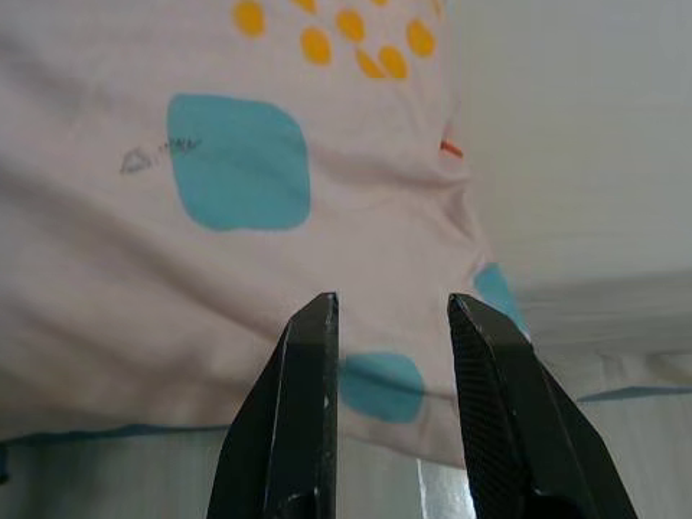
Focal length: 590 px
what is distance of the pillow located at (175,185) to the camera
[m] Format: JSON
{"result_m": 0.20}

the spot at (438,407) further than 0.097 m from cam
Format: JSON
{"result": true}

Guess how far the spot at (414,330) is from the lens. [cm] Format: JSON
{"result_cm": 22}

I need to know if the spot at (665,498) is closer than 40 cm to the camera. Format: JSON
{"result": false}

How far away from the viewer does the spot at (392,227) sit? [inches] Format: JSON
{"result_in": 9}

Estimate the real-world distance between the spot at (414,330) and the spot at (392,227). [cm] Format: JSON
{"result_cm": 4}

